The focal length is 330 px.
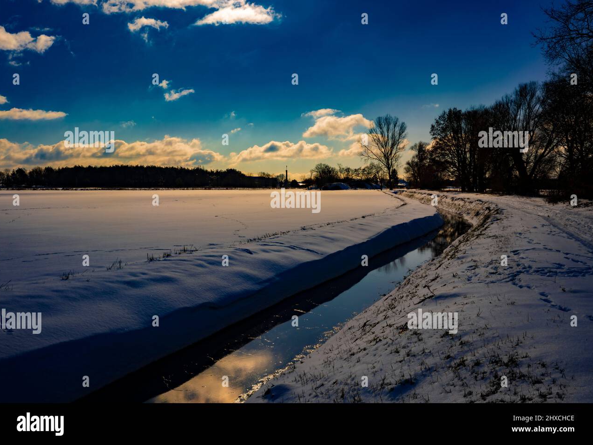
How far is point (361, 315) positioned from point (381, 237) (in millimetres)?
9475

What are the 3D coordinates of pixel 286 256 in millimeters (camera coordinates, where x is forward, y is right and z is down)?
(11257, -360, 1166)

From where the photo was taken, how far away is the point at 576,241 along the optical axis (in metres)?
10.4

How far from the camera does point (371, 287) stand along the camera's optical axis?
10.8 meters

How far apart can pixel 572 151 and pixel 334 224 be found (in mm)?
19024

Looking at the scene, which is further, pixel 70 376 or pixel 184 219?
pixel 184 219

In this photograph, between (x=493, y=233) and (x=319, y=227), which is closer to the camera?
(x=493, y=233)

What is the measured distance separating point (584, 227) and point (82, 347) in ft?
55.3

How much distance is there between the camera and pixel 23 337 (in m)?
5.14

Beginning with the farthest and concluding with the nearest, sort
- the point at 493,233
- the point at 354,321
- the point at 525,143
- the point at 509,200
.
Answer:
the point at 525,143
the point at 509,200
the point at 493,233
the point at 354,321

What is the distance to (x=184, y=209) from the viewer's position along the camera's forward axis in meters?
27.6

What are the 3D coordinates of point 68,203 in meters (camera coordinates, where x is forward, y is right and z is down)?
(31.97, -22.29, -1.81)

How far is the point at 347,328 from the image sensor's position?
7.23 meters

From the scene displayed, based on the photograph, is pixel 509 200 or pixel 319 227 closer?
pixel 319 227

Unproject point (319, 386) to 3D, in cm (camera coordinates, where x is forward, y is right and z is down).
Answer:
(446, 31, 223)

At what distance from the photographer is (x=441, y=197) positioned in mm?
42963

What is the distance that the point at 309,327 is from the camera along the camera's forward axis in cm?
771

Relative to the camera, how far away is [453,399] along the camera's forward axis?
345 cm

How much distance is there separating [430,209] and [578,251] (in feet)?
77.1

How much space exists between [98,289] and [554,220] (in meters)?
18.2

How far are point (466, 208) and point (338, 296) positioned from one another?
2566 centimetres

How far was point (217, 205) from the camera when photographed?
31.9 metres

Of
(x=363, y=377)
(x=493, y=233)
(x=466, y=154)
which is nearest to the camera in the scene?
(x=363, y=377)
